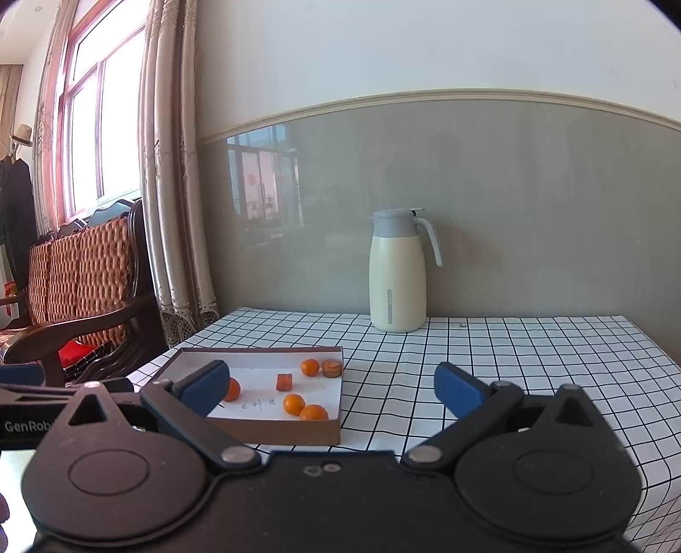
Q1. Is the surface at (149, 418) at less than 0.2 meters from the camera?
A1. yep

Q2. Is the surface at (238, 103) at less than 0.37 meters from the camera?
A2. nope

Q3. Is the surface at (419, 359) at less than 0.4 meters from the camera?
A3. nope

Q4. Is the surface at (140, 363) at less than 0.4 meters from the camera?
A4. nope

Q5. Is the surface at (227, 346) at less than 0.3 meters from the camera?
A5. nope

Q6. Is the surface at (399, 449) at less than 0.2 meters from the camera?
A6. nope

